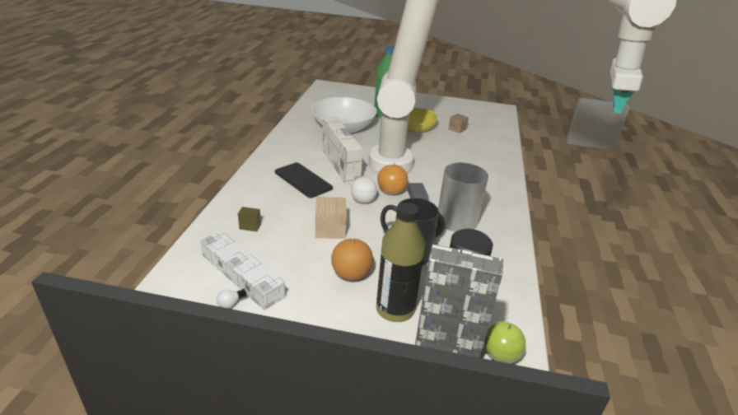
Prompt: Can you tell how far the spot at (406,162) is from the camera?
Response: About 117 centimeters

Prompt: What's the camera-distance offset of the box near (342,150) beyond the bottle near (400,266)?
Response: About 38 centimeters

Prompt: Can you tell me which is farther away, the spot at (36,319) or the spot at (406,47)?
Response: The spot at (36,319)

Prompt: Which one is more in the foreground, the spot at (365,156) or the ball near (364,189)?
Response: The ball near (364,189)

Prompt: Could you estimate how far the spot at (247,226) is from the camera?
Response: About 96 centimeters

